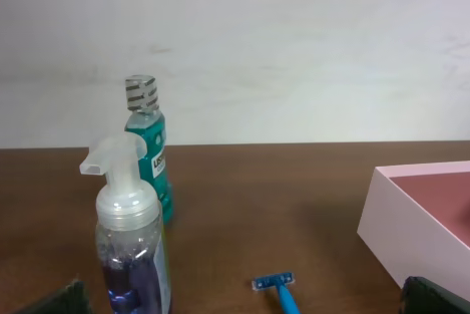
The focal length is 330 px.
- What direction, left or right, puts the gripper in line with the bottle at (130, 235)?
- Left, judging by the image.
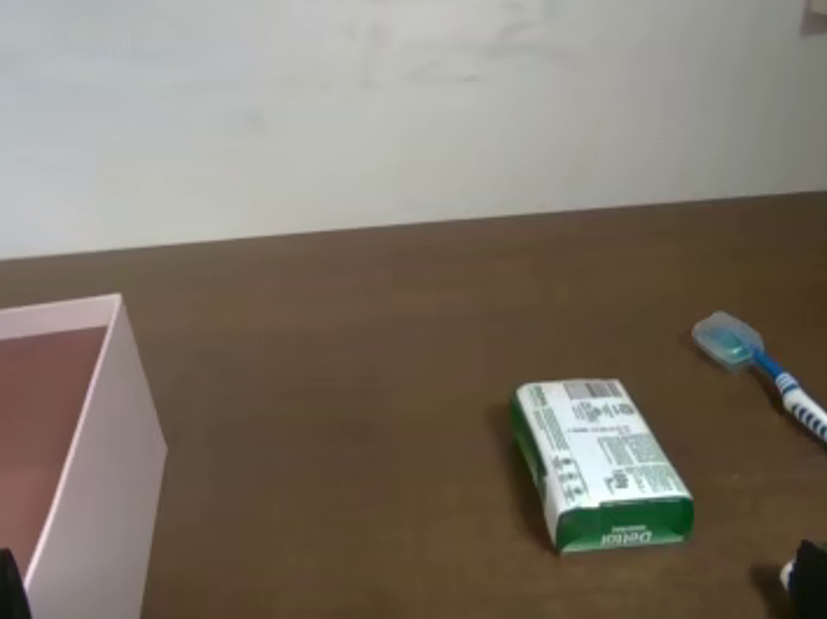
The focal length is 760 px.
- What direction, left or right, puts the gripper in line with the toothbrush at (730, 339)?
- Right, judging by the image.
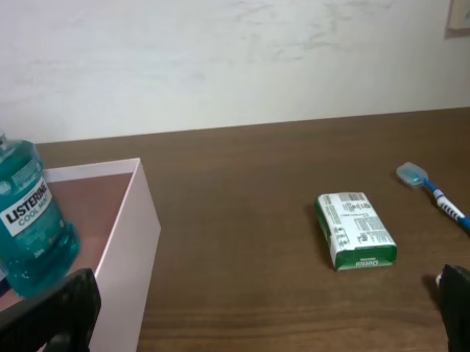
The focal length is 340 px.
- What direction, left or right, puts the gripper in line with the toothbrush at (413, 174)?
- Right, judging by the image.
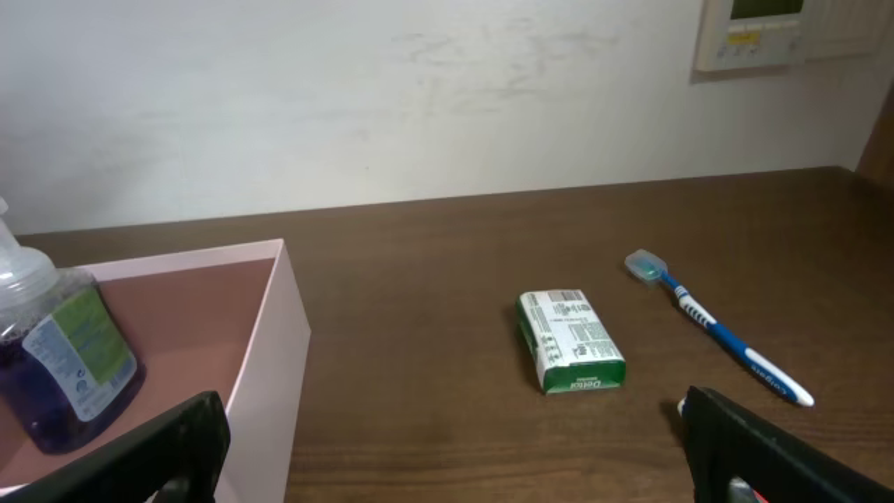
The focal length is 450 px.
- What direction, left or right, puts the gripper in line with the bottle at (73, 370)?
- Left, judging by the image.
